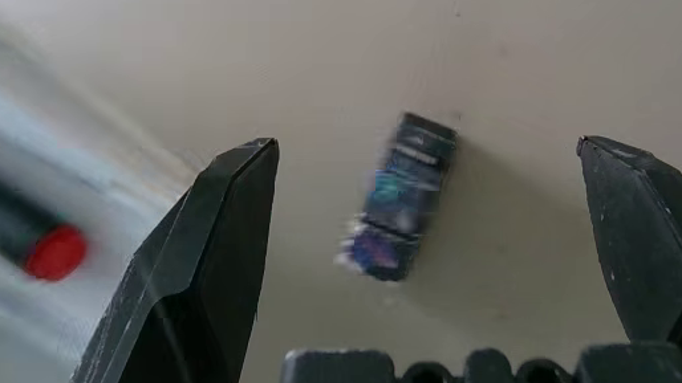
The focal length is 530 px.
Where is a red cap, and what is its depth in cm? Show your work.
Position in the image: (59, 252)
Endpoints: (40, 238), (72, 270)
Apparent size = √((72 − 40)² + (270 − 238)²) = 45 px
Real size ≈ 1.3 cm
Distance from the camera = focal length × real size / apparent size = 530 × 1.3 / 45 = 15.3 cm
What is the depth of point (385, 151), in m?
0.157
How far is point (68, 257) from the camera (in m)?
0.158
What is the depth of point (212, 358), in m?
0.082
